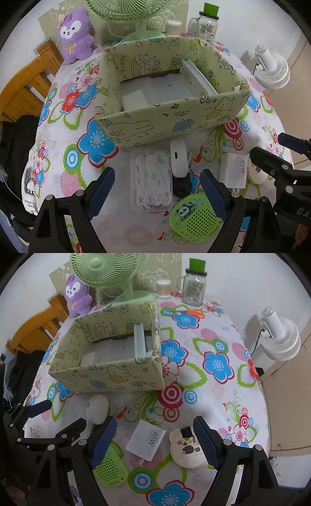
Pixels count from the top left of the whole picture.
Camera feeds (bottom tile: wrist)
> What's the depth of the smooth white plastic charger at column 149, row 440 in this frame, in centimeters? Answer in a sentence.
From the lens, the smooth white plastic charger at column 149, row 440 is about 16.8 cm away.
> Of the point at column 91, row 367 and the point at column 245, row 423, which has the smaller depth? Answer in a sentence.
From the camera's viewpoint, the closer of the point at column 91, row 367 and the point at column 245, row 423 is the point at column 91, row 367.
> What depth does the camera see the point at column 98, row 320 at, in centimeters? Answer in a sentence.
From the viewpoint of this photo, the point at column 98, row 320 is 21.7 cm away.
